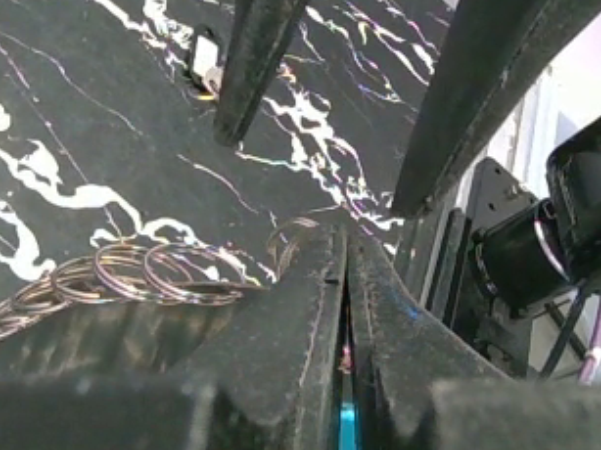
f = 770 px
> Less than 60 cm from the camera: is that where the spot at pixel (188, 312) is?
Yes.
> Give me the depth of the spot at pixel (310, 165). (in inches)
18.8 in.
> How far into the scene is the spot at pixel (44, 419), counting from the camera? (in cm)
3.4 cm.
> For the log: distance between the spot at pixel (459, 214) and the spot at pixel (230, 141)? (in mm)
419 mm.
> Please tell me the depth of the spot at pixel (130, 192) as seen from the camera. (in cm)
39.0 cm.
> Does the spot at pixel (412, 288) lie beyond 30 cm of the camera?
Yes.
